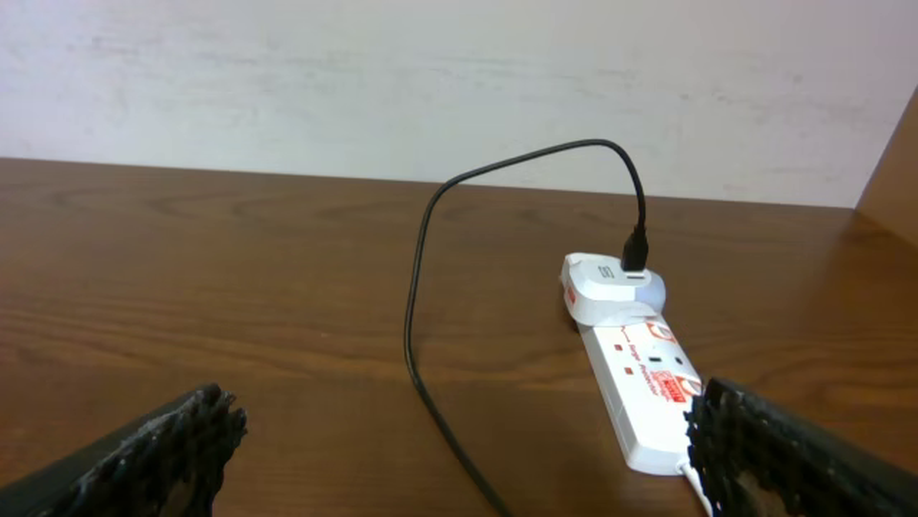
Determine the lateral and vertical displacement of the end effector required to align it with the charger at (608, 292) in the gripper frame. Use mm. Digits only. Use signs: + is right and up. (109, -91)
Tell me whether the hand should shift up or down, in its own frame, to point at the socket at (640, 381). down
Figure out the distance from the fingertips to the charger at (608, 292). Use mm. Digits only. 264
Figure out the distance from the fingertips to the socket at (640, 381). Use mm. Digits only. 240
